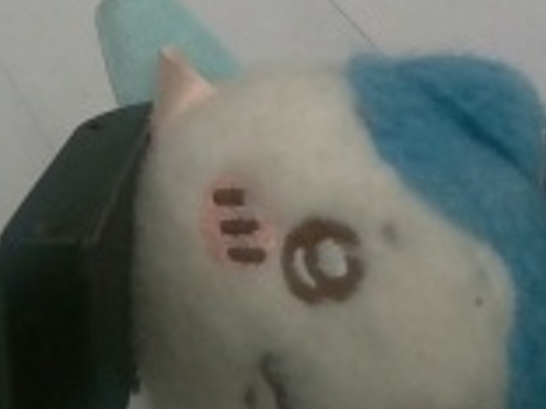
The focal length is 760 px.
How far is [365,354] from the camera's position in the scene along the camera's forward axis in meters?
0.066

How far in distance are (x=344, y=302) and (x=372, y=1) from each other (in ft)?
0.565

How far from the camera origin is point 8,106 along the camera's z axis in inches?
8.75

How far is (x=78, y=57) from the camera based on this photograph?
0.741 feet

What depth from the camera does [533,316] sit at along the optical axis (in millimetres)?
70

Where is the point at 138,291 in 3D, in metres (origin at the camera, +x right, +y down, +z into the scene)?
(-0.013, 0.008, 0.077)

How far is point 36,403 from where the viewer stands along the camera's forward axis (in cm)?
7.2

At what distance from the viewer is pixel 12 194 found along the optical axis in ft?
0.690

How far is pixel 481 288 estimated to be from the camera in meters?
0.068

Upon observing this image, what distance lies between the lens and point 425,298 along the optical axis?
0.219ft

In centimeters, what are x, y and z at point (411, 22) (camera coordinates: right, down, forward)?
(4.1, -5.3, 21.8)

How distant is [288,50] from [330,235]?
0.159 m

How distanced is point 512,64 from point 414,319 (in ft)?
0.527

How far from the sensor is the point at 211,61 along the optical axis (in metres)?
0.219

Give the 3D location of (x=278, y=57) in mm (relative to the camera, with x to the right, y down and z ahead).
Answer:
(2, -43, 218)

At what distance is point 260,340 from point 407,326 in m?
0.013
